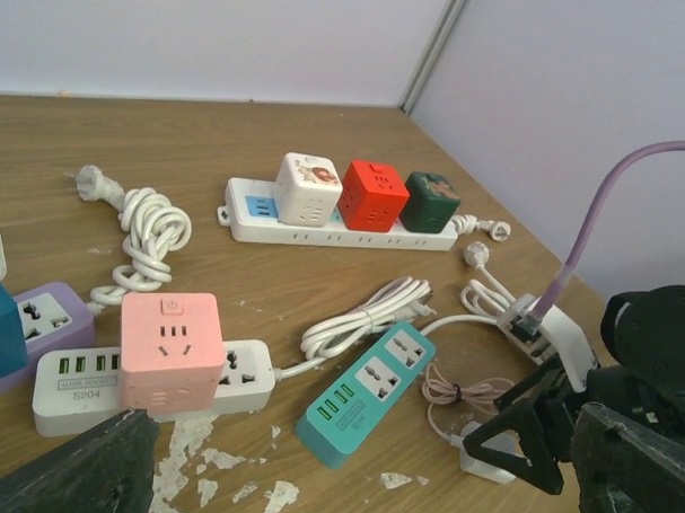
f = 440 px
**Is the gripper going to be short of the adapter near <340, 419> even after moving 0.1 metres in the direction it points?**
Yes.

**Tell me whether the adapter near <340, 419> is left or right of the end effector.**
Left.

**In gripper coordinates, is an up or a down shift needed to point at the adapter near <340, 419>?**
Down.

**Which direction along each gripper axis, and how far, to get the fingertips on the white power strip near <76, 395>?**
0.187 metres left / 0.123 metres down / 0.154 metres forward.

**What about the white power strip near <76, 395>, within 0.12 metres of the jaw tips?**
No.

